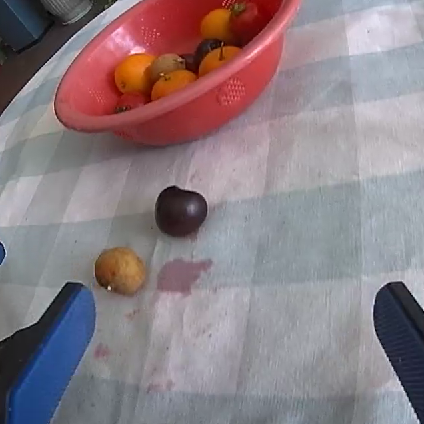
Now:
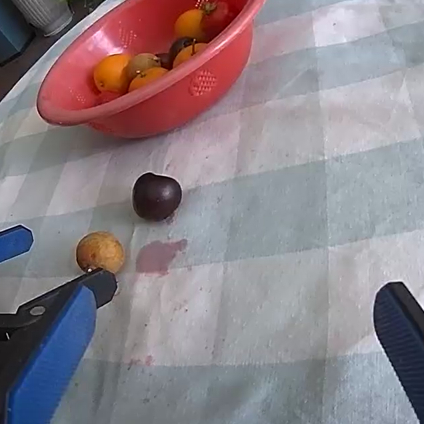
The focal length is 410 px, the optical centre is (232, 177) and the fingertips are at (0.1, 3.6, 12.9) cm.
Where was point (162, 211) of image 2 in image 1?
[186, 227]
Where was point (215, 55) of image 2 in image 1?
[246, 64]
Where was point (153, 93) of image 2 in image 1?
[180, 103]
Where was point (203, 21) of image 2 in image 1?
[230, 22]
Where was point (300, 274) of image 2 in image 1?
[330, 304]
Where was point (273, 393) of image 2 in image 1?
out of view
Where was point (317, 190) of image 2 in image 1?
[350, 214]
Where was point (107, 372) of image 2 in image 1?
[125, 394]
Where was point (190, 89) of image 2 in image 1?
[218, 98]
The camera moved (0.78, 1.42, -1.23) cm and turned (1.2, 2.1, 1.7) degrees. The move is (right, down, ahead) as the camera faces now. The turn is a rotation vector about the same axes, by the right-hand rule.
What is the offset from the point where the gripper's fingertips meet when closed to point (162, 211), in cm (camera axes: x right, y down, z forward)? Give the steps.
In image 1: (186, 227)
Lens distortion: small
Corrected for the turn = (186, 227) rotated by (-1.2, -2.1, -1.7) degrees = (172, 238)
Shift in y = 238 - 211 = 27 px
Pixels from centre = 238 - 177 = 61 px
Depth = (focal length * move down - pixels from centre * move ahead) / shift = (410 * 1.42 - 61 * (-1.23)) / 27 = (582.2 - (-75.03)) / 27 = 657.23 / 27 = 24.3 cm
Right of the camera = (x - centre x) * depth / focal length = (162 - 232) * 24.3 / 410 = -4.1 cm
Down from the camera = (y - centre y) * depth / focal length = (211 - 177) * 24.3 / 410 = 2.0 cm
Offset = (right, down, depth) - fingertips = (-4.1, 2.0, 24.3) - (0.1, 3.6, 12.9) = (-4.2, -1.6, 11.4) cm
Would closing now pinch that exact spot? no
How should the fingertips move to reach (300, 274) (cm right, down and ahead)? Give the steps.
In image 1: (330, 304)
Lens distortion: too large to triangulate
Estimated depth ~ 18.5 cm
Right of the camera = (x - centre x) * depth / focal length = (300 - 232) * 18.5 / 410 = 3.1 cm
Down from the camera = (y - centre y) * depth / focal length = (274 - 177) * 18.5 / 410 = 4.4 cm
Offset = (right, down, depth) - fingertips = (3.1, 4.4, 18.5) - (0.1, 3.6, 12.9) = (3.0, 0.8, 5.6) cm
Would closing now pinch that exact spot? no
